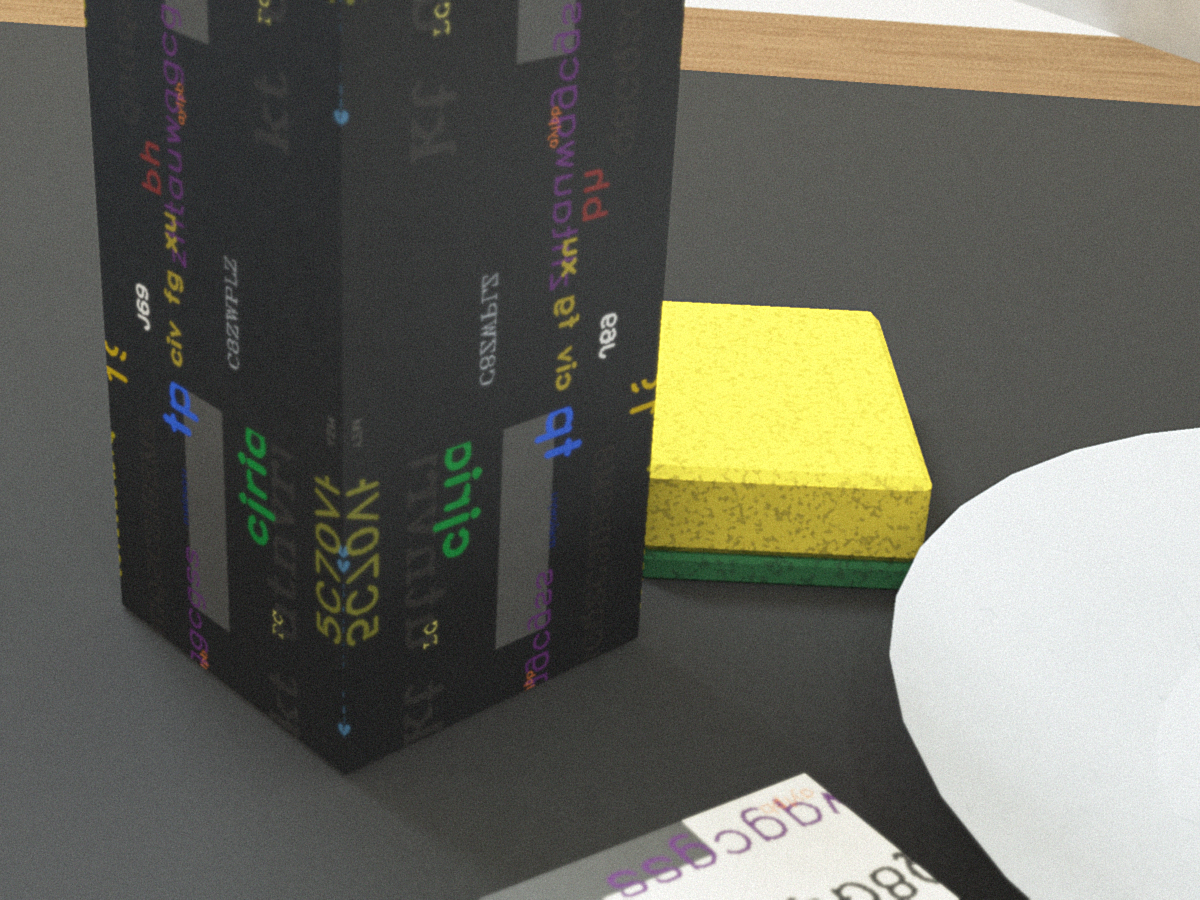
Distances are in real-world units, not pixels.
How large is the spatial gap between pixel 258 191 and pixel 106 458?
0.142 metres

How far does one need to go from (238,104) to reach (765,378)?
0.155 metres

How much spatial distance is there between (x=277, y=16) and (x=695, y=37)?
4.239 meters

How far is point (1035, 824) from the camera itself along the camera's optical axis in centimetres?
29.2

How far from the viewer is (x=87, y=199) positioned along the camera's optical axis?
21.87 inches

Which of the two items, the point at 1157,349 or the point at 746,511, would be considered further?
the point at 1157,349

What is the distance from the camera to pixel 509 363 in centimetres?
31.2

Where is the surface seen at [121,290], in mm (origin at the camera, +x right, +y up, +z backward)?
(-80, 27, -330)

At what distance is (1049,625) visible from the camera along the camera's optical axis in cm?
35.2

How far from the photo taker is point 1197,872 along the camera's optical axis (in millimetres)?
302

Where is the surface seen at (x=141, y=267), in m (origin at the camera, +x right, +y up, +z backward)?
(-0.075, 0.030, -0.323)

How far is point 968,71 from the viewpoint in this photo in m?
4.286

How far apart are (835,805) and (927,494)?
4.47 inches

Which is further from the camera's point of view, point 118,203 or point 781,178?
point 781,178

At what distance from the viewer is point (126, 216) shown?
1.056 feet

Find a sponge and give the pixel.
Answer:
[781, 451]

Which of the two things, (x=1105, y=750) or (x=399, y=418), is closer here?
(x=399, y=418)

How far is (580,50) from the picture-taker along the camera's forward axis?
11.72 inches
